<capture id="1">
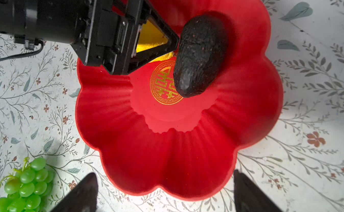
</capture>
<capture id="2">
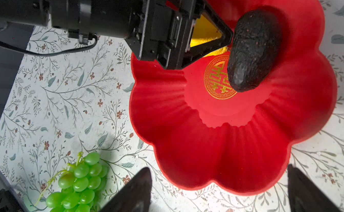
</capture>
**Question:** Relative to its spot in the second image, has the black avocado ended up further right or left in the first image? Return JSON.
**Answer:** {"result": "left"}

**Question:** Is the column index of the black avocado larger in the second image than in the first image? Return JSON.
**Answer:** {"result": "yes"}

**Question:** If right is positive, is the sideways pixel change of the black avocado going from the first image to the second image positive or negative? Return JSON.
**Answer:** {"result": "positive"}

